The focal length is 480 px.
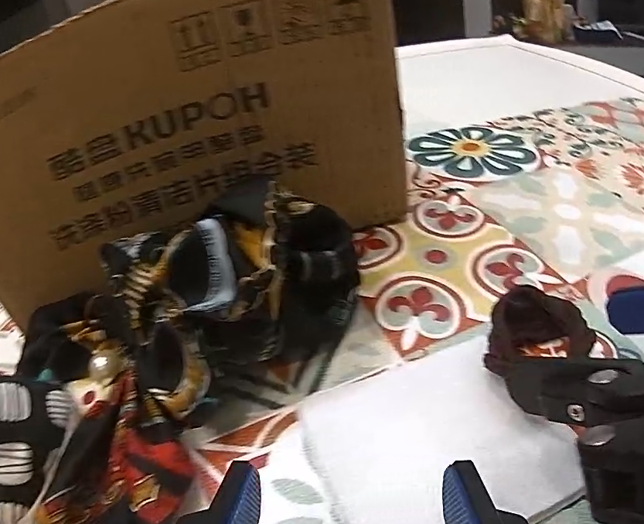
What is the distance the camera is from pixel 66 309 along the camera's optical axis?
0.727 ft

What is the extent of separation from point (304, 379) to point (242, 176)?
0.098 meters

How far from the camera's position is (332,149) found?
224mm

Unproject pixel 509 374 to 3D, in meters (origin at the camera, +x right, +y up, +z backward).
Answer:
(0.058, -0.033, -0.137)

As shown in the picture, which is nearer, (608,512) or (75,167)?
(608,512)

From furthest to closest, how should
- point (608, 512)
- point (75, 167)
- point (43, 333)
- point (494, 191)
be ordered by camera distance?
point (494, 191), point (43, 333), point (75, 167), point (608, 512)

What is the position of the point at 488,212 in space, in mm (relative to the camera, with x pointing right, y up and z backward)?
(94, 30, -259)

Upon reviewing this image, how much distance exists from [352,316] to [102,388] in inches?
4.81

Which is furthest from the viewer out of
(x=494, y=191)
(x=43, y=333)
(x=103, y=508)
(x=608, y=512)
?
(x=494, y=191)

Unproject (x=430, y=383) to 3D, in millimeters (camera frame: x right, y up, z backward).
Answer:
(41, -45, -171)

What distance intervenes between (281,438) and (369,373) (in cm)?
4.3

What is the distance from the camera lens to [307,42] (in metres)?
0.191

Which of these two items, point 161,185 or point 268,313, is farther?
point 161,185

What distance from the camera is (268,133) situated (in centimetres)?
21.1

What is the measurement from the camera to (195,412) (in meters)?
0.156

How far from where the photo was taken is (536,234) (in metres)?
0.236

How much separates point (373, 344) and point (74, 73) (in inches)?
6.79

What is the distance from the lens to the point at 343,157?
228 mm

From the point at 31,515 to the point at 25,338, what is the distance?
0.111 meters

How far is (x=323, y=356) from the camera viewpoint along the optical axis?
19.3cm

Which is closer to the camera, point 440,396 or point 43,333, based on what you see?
point 440,396

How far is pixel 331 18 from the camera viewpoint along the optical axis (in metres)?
0.187

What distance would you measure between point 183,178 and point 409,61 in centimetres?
45.0
